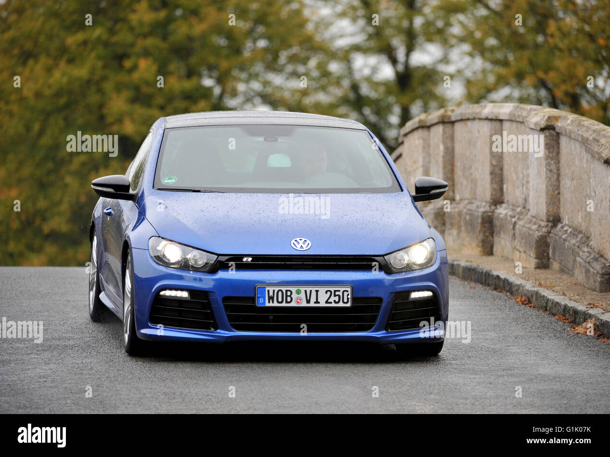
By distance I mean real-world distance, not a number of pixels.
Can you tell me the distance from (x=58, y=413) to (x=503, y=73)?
51969mm

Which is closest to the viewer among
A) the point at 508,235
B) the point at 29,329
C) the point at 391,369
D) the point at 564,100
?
the point at 391,369

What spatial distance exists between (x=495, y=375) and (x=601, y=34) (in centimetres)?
3236

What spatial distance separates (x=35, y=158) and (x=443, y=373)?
6525 cm

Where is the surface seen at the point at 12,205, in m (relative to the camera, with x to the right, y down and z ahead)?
(-10.24, -0.79, 78.12)

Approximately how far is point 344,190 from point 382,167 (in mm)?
984

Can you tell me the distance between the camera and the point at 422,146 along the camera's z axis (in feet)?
117

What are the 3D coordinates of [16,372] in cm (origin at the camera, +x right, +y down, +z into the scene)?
(-172, 86, 1335)

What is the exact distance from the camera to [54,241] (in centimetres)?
7881

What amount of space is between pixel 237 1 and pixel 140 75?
673 cm

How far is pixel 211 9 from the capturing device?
254 feet

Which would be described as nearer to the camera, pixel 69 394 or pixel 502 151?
pixel 69 394

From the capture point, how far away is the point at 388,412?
36.4 feet

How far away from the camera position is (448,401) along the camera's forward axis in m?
11.7

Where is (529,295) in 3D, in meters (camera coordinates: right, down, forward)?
(2.08, 0.62, 20.70)

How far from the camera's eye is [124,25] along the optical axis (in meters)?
77.0

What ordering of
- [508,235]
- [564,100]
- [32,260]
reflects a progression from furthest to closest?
[32,260] → [564,100] → [508,235]

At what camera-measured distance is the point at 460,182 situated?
31.6 meters

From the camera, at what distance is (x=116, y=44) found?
3066 inches

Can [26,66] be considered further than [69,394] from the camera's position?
Yes

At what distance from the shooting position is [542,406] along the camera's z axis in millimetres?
11532

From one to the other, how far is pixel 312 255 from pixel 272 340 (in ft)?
1.87
